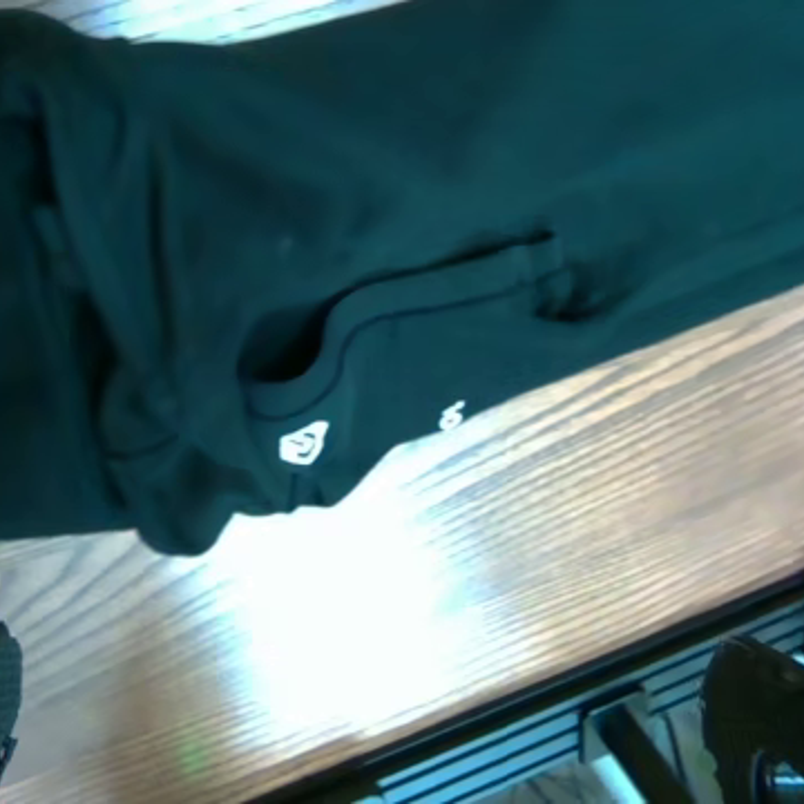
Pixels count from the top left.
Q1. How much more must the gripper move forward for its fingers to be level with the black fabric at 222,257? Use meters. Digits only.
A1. 0.171

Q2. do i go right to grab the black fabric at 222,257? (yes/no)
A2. no

